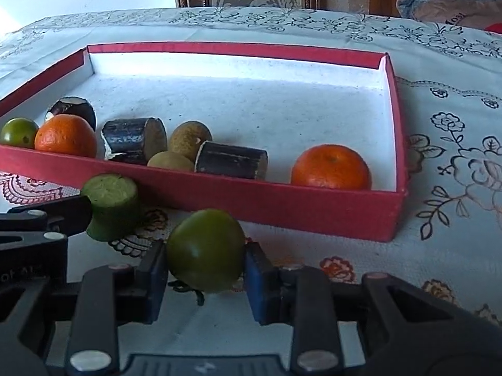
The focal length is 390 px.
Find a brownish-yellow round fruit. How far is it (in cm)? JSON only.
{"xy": [188, 137], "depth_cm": 24.1}
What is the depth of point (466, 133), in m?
0.256
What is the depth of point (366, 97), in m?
0.309
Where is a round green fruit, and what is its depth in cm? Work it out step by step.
Position in the image: (205, 247)
Edge pixels: (205, 209), (205, 292)
Apparent size = 292 − 209 = 83 px
True size ≈ 3.0 cm
Depth = focal length × true size ÷ apparent size = 390 × 3.0 ÷ 83 = 14.1 cm
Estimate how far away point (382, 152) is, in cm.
24.6
